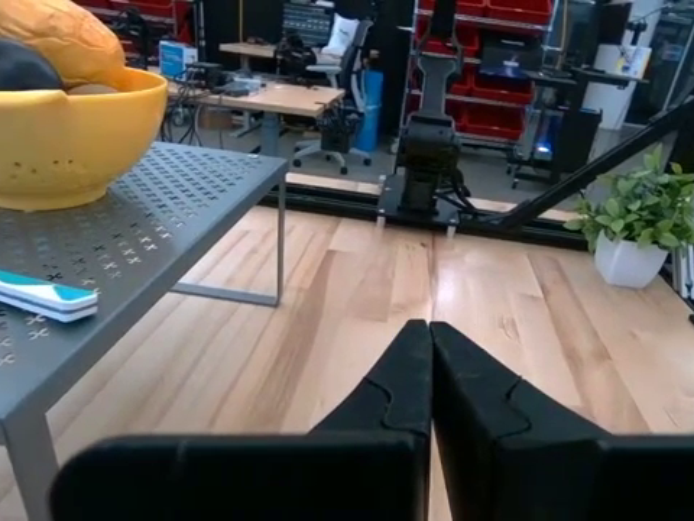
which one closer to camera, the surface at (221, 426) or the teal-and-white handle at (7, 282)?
Pretty sure it's the teal-and-white handle at (7, 282).
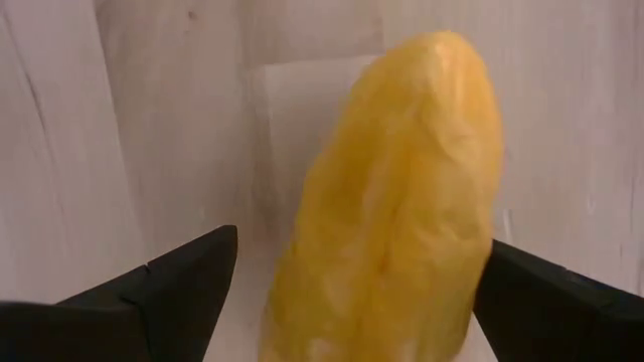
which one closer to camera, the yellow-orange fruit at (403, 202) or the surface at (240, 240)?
Pretty sure it's the yellow-orange fruit at (403, 202).
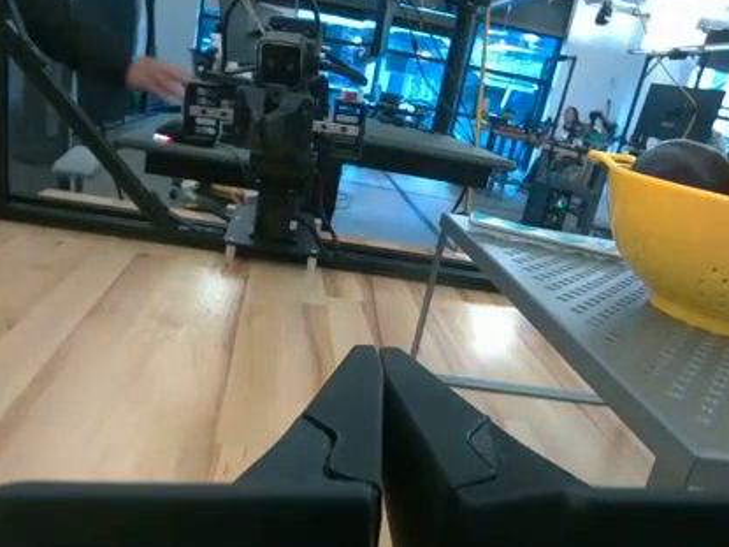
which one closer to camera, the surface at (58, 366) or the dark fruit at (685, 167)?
Pretty sure it's the dark fruit at (685, 167).
